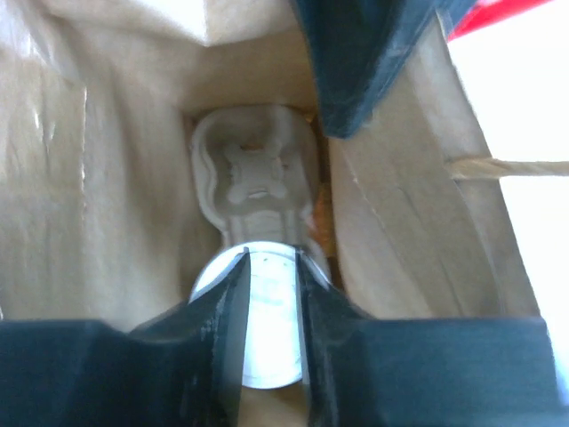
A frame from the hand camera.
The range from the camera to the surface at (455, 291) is 4.7in.
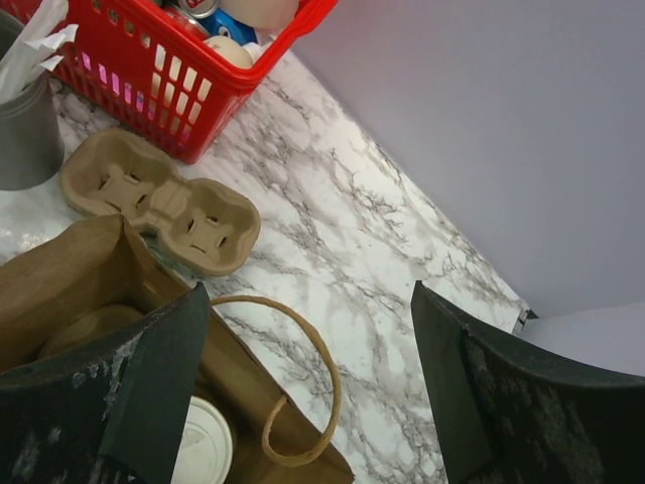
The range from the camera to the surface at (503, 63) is 19.6in.
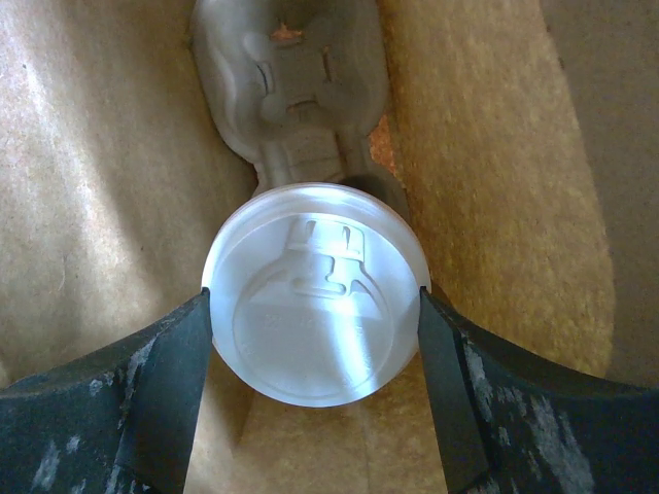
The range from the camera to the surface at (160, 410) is 3.7in.
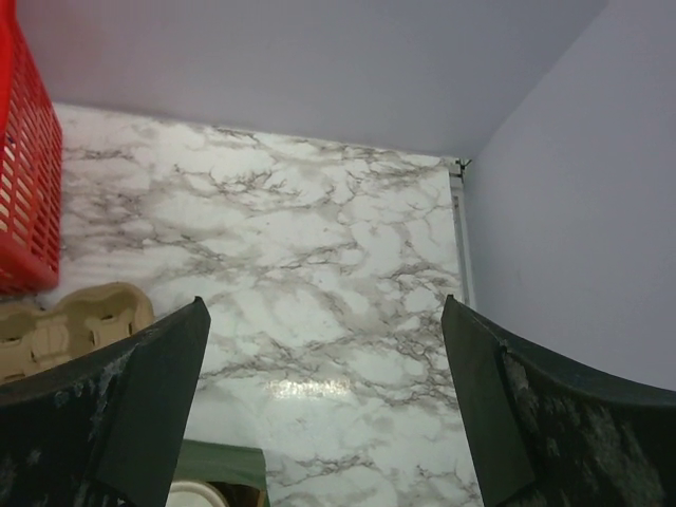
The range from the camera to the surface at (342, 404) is 22.2in.
